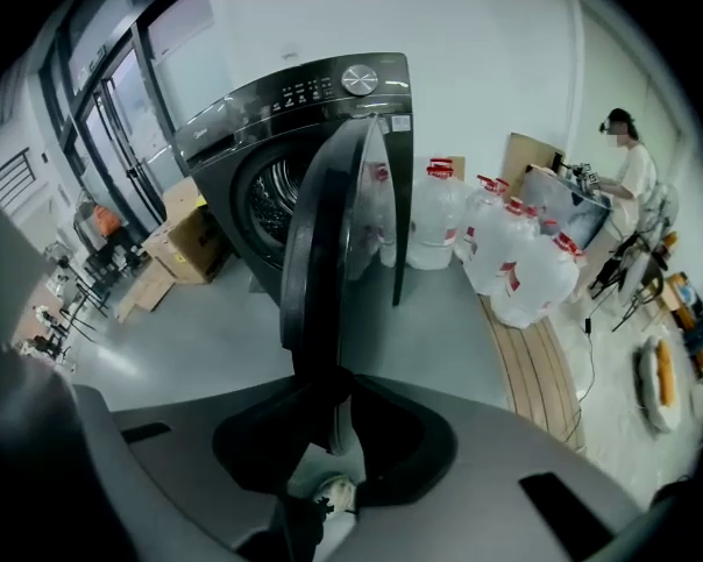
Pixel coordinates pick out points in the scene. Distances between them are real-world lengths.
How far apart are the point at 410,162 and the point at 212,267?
140.9 cm

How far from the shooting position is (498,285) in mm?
744

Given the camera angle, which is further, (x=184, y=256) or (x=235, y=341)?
(x=184, y=256)

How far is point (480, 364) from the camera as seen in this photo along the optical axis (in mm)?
575

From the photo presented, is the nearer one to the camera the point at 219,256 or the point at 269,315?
the point at 269,315

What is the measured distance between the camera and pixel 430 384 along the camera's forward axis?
56.0 centimetres

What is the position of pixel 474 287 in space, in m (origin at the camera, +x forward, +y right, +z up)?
(0.820, 0.642, -0.032)

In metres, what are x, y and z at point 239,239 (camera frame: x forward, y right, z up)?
(0.493, -0.358, 0.138)

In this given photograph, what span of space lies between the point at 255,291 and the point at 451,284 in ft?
3.570

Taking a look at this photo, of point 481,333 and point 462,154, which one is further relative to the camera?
point 462,154

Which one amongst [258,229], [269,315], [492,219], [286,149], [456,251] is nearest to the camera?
[286,149]

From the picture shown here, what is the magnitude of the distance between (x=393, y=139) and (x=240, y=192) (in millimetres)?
393

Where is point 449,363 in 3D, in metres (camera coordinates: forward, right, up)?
(0.600, 0.387, -0.318)

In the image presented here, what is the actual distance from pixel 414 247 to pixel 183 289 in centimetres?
169.5

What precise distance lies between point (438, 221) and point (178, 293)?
1.818 meters

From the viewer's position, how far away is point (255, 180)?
0.373 metres

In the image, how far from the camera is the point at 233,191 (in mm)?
376

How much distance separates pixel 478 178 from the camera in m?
0.759

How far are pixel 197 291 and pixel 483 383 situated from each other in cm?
174.1

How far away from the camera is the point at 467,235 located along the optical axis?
2.959 feet

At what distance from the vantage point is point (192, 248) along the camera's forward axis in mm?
921

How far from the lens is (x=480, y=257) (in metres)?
0.768

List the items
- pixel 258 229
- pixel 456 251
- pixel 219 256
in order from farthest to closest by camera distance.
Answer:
1. pixel 219 256
2. pixel 456 251
3. pixel 258 229
